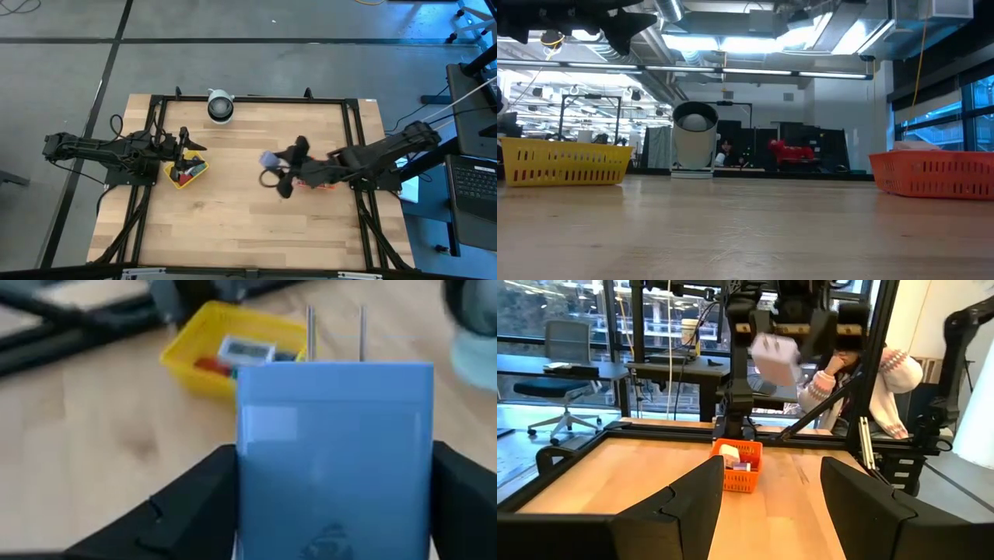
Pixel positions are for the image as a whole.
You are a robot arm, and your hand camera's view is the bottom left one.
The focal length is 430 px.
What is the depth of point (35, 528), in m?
0.420
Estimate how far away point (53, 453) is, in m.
0.481
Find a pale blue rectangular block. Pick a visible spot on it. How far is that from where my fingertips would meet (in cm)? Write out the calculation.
Where the fingertips would meet: at (335, 464), depth ≈ 10.9 cm
Pale blue rectangular block: at (334, 479), depth ≈ 9.1 cm
Forward = object depth − fingertip depth = 9.1 − 10.9 = -1.8 cm
Right of the fingertips ≈ -0.2 cm
Down from the fingertips ≈ 0.0 cm
Distance = √(forward² + right² + down²) = √((-1.8)² + (-0.2)² + 0.0²) = 1.8 cm
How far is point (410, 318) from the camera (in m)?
0.595
